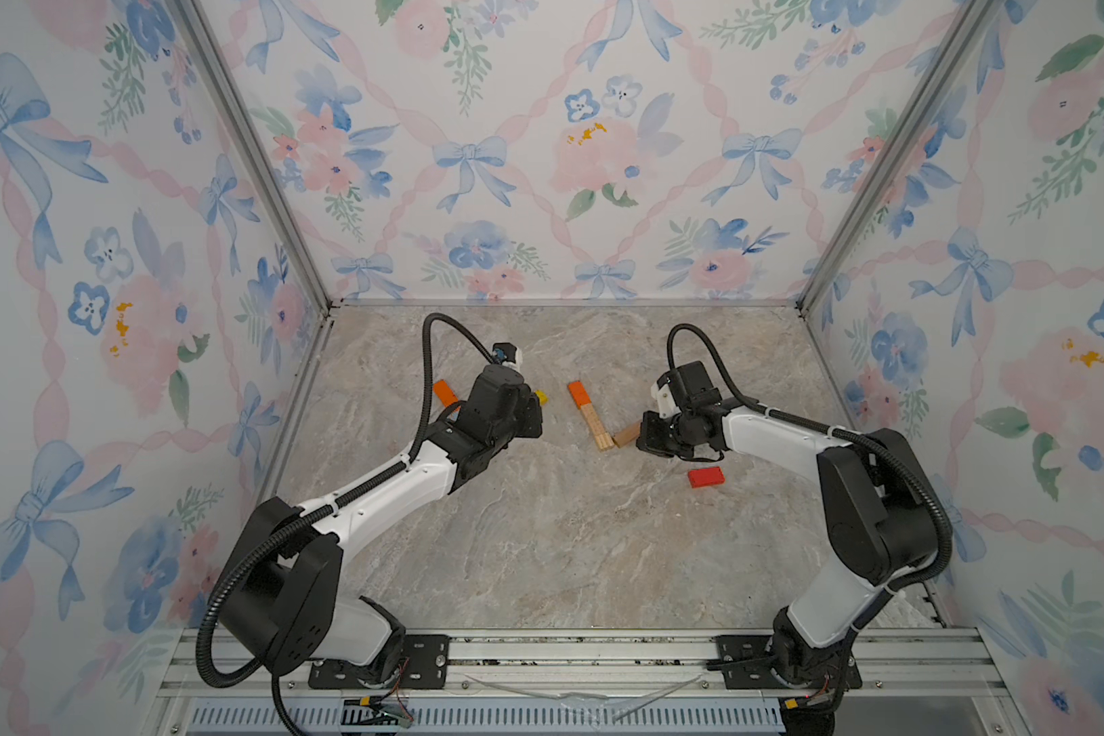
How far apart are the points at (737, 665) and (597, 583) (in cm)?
23.2
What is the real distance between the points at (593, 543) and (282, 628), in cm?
55.9
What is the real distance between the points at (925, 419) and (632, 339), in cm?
56.2
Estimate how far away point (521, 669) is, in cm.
75.9
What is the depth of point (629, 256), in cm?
117.0
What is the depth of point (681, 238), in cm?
113.9
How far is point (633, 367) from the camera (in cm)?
111.4
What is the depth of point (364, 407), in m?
1.050
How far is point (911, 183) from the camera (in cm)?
93.6
